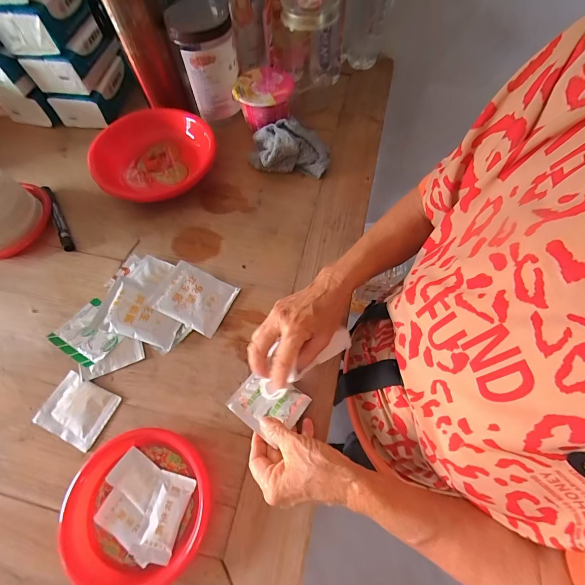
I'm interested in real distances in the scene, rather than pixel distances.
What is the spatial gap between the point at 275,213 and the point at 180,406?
0.307 meters

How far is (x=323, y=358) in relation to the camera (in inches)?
14.02

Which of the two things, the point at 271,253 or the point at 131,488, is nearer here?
the point at 131,488

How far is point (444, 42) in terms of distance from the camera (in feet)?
2.251

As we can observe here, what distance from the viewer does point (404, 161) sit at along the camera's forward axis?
0.919 meters

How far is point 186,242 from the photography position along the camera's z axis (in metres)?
0.463

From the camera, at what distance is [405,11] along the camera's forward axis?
59.3 cm

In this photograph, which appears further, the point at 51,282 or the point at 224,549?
the point at 51,282

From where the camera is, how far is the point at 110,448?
33.3cm

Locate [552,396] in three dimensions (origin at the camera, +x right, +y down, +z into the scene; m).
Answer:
(0.156, 0.063, 0.184)

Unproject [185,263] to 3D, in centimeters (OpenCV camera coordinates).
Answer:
(-15.2, -4.1, 43.5)

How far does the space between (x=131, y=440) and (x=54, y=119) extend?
576mm

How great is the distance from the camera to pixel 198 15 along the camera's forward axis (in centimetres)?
58.8

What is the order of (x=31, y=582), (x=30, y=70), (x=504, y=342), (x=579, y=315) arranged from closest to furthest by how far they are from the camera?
1. (x=579, y=315)
2. (x=504, y=342)
3. (x=31, y=582)
4. (x=30, y=70)

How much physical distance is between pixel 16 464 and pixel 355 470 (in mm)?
375

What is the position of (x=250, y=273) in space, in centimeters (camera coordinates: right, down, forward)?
(-6.0, -2.8, 44.4)

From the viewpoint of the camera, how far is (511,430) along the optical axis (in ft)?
0.666

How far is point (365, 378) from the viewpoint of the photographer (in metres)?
0.383

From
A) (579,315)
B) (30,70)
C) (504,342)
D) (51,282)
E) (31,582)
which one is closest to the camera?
(579,315)

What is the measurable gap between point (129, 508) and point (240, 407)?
14.8 cm

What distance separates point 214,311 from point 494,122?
1.171ft

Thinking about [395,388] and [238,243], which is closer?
[395,388]

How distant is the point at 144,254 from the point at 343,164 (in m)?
0.353
